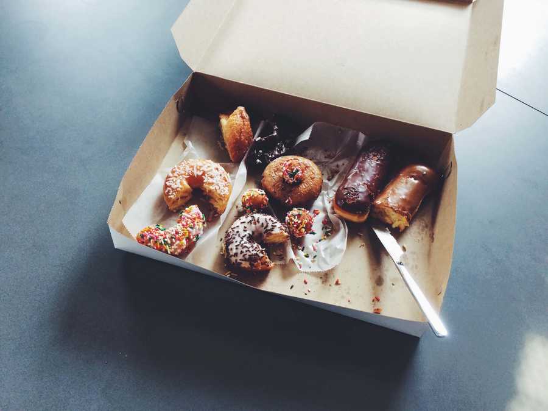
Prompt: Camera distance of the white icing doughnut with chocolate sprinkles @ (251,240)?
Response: approx. 84.4 cm

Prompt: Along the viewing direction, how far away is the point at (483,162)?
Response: approx. 95.3 cm

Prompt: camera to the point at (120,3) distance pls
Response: approx. 114.6 cm

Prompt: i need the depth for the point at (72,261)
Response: approx. 84.1 cm

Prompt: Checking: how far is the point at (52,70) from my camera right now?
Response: approx. 104.3 cm

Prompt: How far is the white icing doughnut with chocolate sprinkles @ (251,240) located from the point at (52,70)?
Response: approx. 45.6 cm

